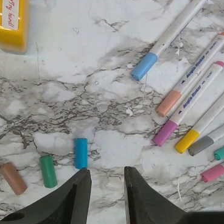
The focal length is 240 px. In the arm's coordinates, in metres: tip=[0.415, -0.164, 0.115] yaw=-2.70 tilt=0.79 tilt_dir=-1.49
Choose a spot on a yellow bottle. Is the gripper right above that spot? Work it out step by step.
Yellow bottle: at (11, 21)
Spot straight below the gripper: (78, 149)
Error right in the picture ≈ -0.051 m
Error up in the picture ≈ 0.098 m
Picture right, in the arm's axes = (cos(yaw), sin(yaw)) = (cos(-2.70), sin(-2.70)) = (-0.904, -0.427)
Picture up, in the arm's axes = (-sin(yaw), cos(yaw)) = (0.427, -0.904)
Move = error right × picture right + error up × picture up = -0.051 × (-0.904, -0.427) + 0.098 × (0.427, -0.904) = (0.088, -0.067) m
Target = tip + move = (0.415, -0.164) + (0.088, -0.067) = (0.503, -0.231) m
Length of the move = √(0.088² + (-0.067)²) = 0.111 m
Lined up (within 0.02 m)? 0.111 ≥ 0.02, so no
